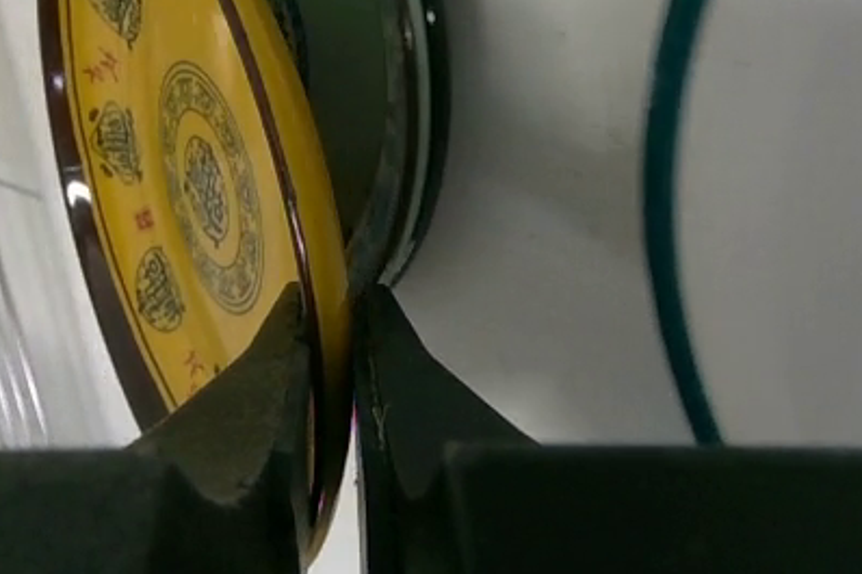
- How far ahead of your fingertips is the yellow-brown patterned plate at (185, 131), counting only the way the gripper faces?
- 59 millimeters.
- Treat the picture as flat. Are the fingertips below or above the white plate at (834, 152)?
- Below.
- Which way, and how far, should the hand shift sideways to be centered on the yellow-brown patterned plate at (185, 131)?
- Left by 31 millimeters.
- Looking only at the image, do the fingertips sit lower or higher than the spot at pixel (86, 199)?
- Lower.
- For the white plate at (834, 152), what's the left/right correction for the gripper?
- Right by 74 millimeters.
